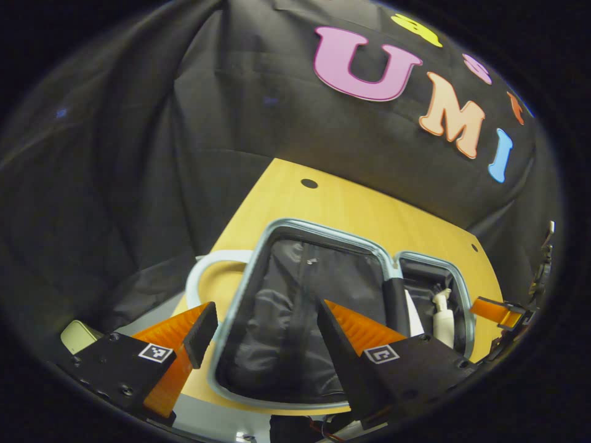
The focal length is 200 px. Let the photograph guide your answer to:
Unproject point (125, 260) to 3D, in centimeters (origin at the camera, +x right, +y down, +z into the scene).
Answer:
(-56.4, 14.9, 46.5)

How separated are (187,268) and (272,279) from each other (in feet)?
2.138

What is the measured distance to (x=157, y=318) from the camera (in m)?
0.576

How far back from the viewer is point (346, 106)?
46.7 centimetres

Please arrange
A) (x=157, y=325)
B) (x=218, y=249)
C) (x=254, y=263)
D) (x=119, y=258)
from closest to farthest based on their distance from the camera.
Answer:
(x=157, y=325) < (x=254, y=263) < (x=218, y=249) < (x=119, y=258)

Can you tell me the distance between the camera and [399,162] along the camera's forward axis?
57.1cm

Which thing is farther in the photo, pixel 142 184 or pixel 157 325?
pixel 142 184

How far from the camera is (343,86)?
1.369 feet

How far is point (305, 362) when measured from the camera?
0.562 ft

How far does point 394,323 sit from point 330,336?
17.8cm

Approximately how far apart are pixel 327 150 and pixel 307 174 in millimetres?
112

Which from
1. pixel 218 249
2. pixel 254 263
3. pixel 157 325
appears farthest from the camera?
pixel 218 249

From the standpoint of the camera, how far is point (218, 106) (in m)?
0.471

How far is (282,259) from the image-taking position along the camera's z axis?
285 mm

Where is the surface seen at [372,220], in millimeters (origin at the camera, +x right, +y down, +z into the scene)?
(215, -4, 517)

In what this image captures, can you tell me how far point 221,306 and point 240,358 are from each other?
86 millimetres

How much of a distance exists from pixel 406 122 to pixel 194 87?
0.647m

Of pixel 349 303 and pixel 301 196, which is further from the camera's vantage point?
pixel 301 196

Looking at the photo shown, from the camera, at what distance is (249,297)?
0.679 feet

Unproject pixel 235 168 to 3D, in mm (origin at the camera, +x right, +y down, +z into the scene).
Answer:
(-204, -212, 638)

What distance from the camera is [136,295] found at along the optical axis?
52.5 cm

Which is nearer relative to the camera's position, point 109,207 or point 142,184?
point 109,207

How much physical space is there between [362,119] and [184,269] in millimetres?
908
